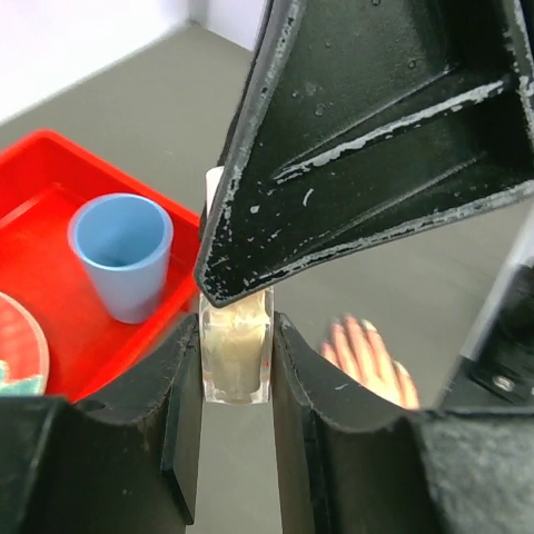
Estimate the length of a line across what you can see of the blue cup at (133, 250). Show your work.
Actual span: about 8.5 cm
Edges: (89, 276), (172, 229)
Span in pixels = sqrt((172 - 89)^2 + (276 - 229)^2) = 95 px
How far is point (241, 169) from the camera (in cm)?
9.6
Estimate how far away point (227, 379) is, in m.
0.120
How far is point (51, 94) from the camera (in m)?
0.702
